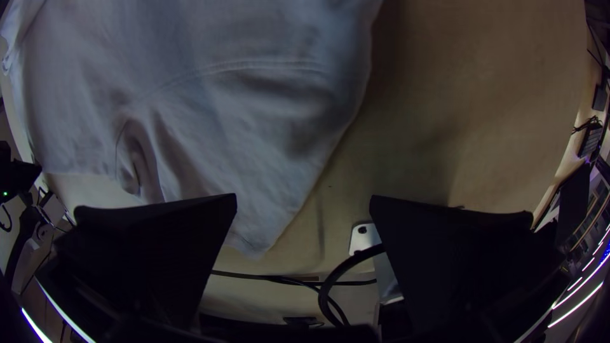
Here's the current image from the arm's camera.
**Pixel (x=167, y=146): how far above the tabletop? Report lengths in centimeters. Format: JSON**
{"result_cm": 0.0}

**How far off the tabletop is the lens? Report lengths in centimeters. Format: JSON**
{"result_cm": 11.0}

